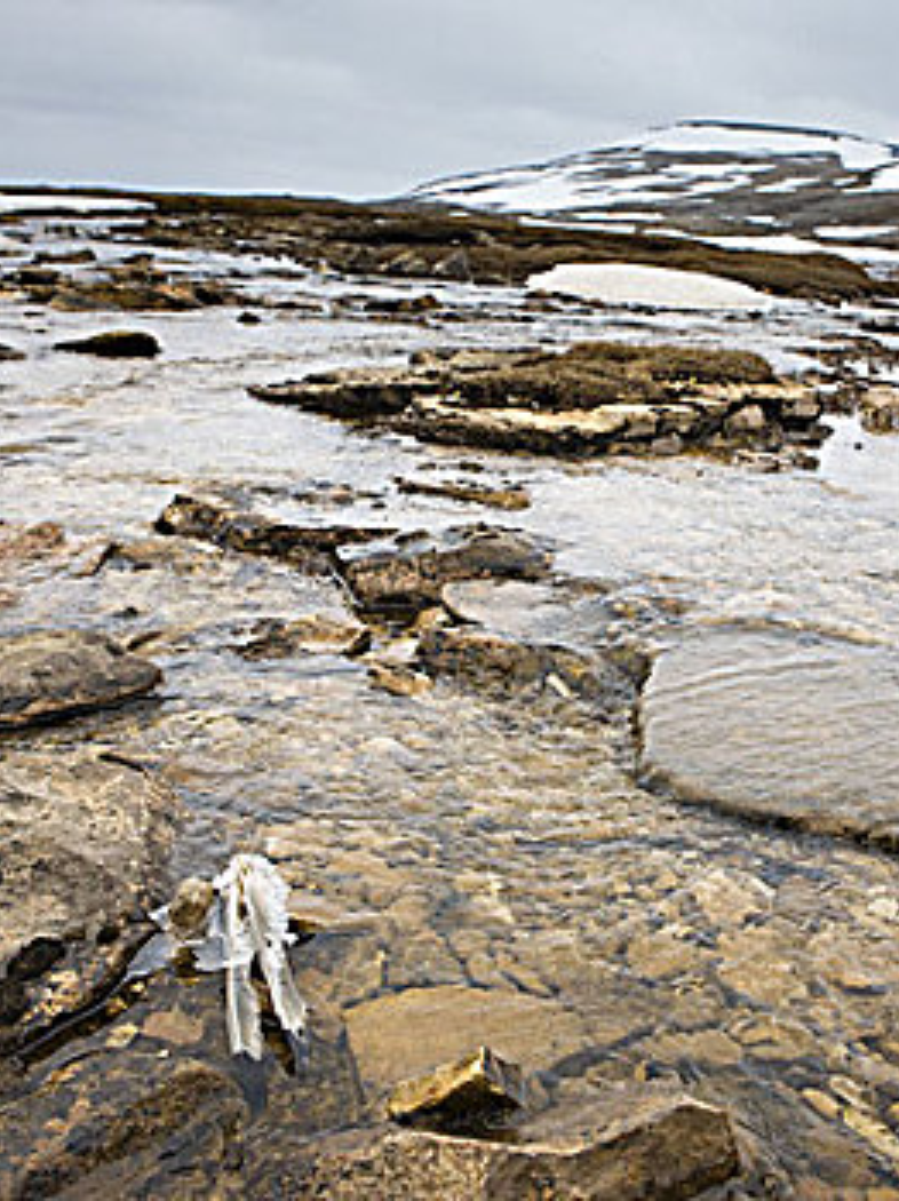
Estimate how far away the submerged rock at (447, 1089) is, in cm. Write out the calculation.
Edges: (397, 1124), (518, 1068)
True size ≈ 21.6 cm
Size in the image = sqrt((518 - 397)^2 + (1124 - 1068)^2) = 133 px
Focal length ≈ 1030 px
Depth = focal length * true size / size in the image = 1030 * 21.6 / 133 = 167.3 cm
